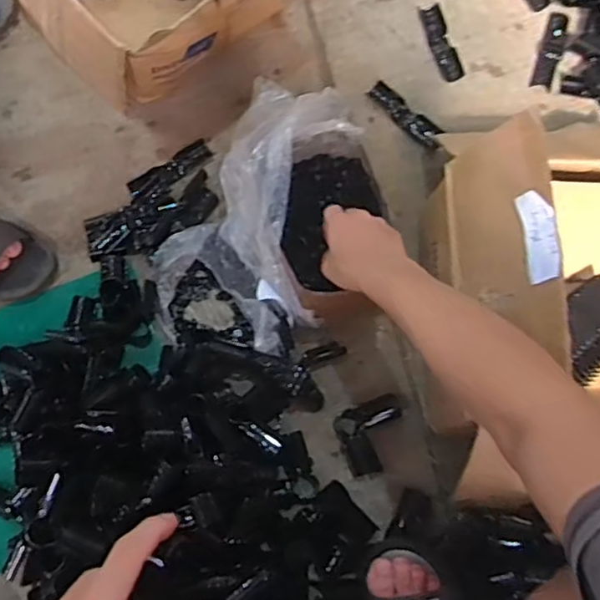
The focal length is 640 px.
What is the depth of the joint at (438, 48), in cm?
96.7
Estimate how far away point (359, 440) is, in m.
0.786
